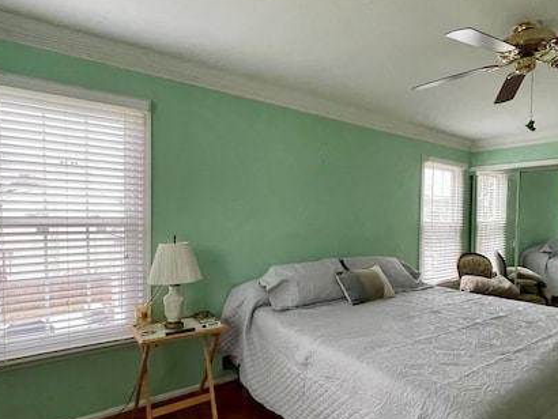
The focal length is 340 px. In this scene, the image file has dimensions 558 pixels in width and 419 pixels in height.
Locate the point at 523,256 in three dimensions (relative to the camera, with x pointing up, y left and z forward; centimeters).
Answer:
(-59, -304, 378)

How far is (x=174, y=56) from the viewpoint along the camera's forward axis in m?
2.56

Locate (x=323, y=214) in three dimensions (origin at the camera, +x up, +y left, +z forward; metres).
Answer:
(-0.06, -0.45, 3.25)

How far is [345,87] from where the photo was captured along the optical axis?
9.43 ft

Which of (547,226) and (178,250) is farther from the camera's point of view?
(547,226)

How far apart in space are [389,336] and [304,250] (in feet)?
4.53

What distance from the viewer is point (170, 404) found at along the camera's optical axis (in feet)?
7.52

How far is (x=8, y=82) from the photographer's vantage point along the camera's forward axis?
2179 millimetres

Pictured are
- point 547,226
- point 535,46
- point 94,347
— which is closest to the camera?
point 535,46

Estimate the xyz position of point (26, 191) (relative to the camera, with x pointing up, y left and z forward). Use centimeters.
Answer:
(9, 140, 220)

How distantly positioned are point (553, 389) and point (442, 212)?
3.15 m

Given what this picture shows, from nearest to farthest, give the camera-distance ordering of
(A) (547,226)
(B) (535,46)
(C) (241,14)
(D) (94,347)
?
(B) (535,46) → (C) (241,14) → (D) (94,347) → (A) (547,226)

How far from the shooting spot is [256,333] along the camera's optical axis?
235cm

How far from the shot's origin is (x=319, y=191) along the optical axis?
10.6 ft

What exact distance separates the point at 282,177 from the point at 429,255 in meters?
2.31

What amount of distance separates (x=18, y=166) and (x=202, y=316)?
4.56 ft

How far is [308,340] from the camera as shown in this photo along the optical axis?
190 cm

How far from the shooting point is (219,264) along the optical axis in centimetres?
274

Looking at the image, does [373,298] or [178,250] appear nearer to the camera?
[178,250]

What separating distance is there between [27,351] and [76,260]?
1.86 feet

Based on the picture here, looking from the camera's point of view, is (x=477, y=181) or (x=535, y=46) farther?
(x=477, y=181)

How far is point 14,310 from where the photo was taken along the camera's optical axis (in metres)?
2.17

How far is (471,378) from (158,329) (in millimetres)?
1827
